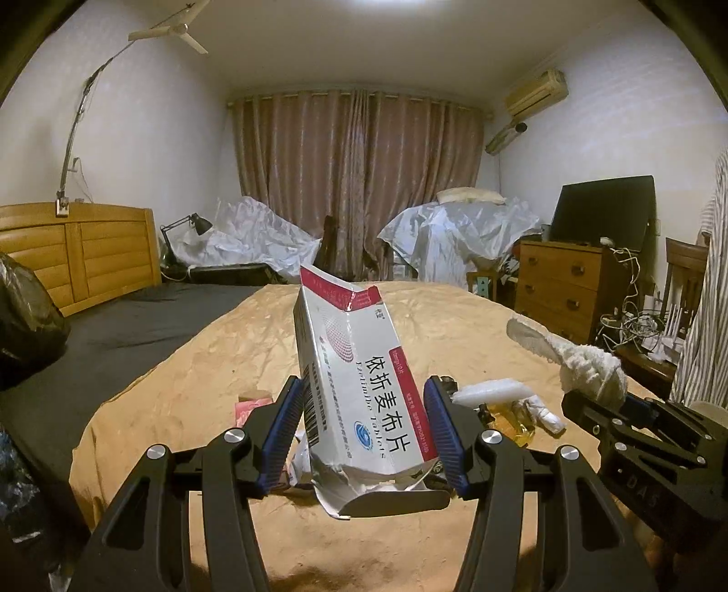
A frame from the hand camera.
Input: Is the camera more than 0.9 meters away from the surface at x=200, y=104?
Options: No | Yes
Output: Yes
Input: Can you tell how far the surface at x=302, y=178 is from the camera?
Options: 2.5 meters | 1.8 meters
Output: 2.5 meters
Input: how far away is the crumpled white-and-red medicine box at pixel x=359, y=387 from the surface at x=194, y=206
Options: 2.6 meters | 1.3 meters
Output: 2.6 meters
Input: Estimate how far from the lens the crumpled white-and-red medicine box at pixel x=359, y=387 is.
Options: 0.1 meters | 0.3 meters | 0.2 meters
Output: 0.1 meters
